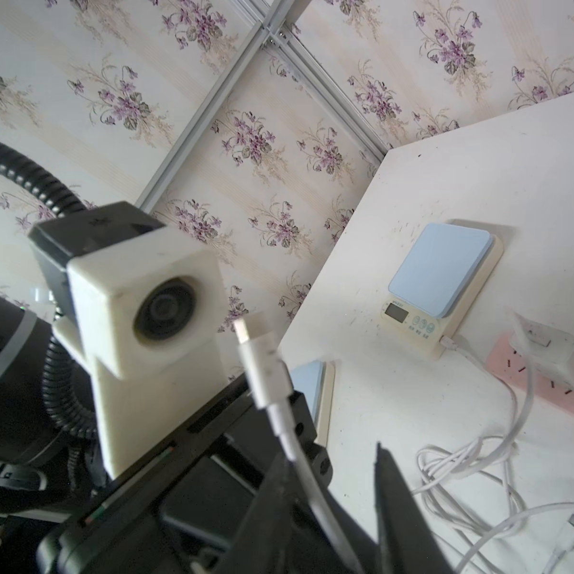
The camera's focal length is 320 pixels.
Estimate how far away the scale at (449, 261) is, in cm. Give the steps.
Real span ≈ 17.2 cm
Opposite edges: (401, 341), (470, 228)
Span in the image = √((470 - 401)² + (341 - 228)²) = 132 px
Distance from the camera = focal length × real span / span in the image = 320 × 17.2 / 132 = 41.7 cm
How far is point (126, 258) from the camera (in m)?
0.084
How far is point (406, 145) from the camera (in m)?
0.775
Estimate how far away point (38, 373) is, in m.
0.138
